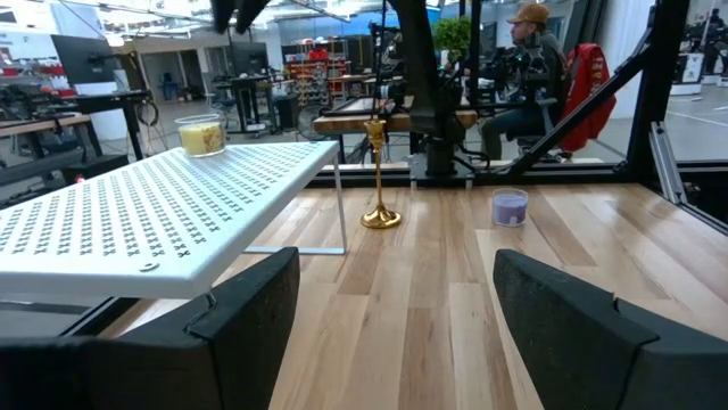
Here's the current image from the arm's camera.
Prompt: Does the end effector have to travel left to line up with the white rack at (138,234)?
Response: yes

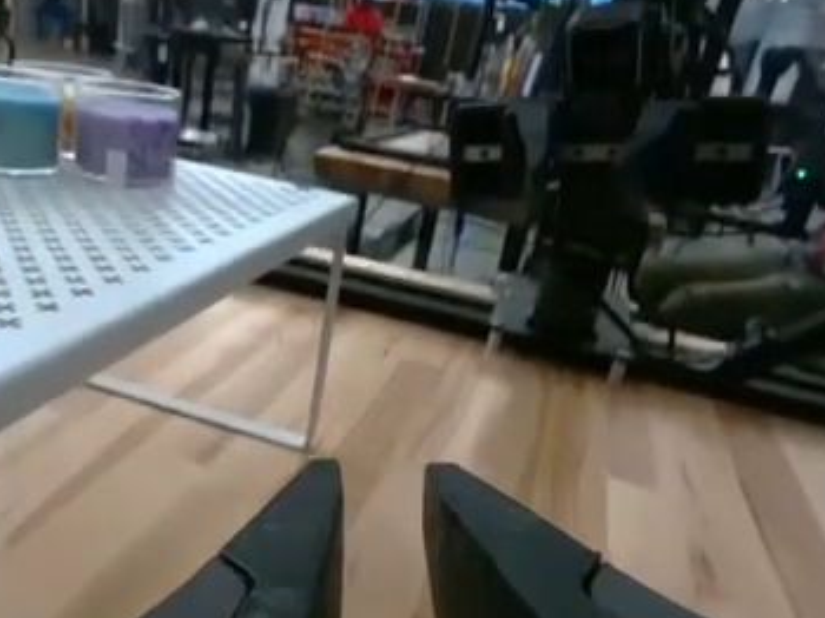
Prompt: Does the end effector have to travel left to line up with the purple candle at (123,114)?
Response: yes

